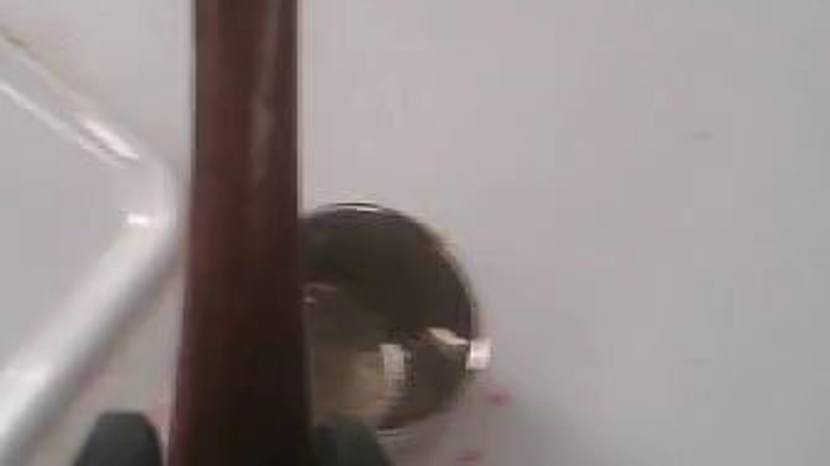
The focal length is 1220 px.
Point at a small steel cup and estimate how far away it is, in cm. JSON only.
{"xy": [397, 348], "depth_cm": 35.7}
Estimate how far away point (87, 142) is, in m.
0.430
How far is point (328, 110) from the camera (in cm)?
45.2
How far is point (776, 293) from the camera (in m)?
0.447
